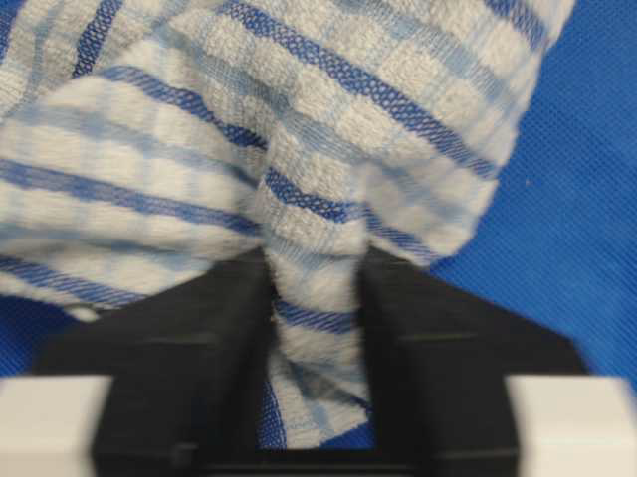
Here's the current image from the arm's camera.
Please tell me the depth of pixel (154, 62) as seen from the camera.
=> 6 inches
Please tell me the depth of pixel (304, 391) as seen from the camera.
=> 6 inches
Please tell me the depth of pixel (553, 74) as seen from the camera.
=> 6 inches
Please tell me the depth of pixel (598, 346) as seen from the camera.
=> 6 inches
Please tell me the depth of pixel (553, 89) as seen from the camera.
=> 6 inches
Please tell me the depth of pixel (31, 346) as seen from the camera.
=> 7 inches
